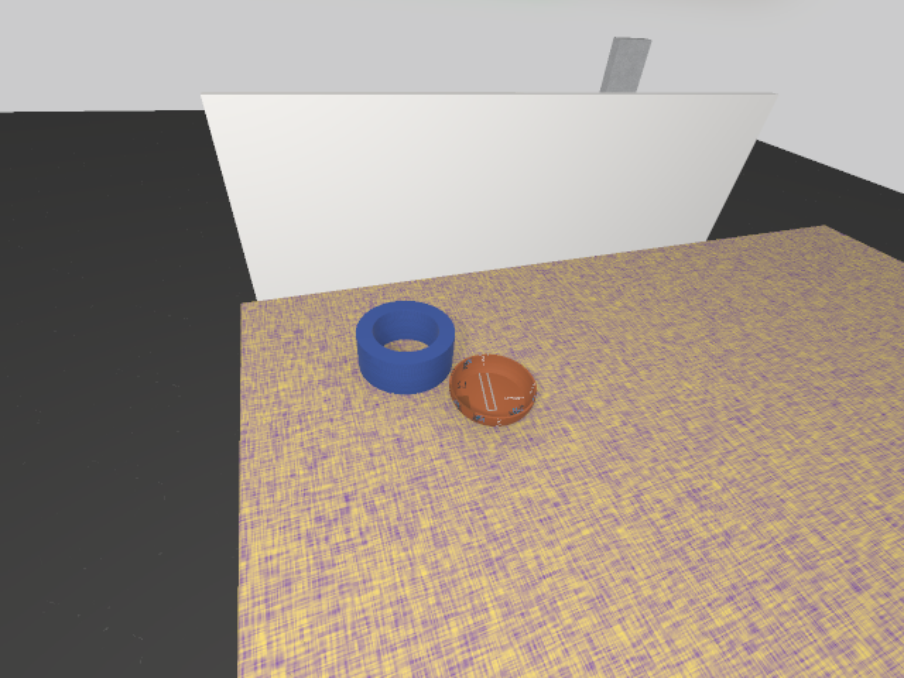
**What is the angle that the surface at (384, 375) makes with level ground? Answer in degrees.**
90

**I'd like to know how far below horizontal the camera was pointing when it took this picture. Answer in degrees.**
41

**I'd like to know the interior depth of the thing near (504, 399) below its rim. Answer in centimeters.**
2.1

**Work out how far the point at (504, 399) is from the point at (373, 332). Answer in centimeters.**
16.8

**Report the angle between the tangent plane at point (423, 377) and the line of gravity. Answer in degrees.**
0

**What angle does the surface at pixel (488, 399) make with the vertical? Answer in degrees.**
90

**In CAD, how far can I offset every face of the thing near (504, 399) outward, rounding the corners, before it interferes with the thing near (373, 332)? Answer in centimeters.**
1.2

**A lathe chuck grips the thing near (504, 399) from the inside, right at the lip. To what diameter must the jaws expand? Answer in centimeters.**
9.0

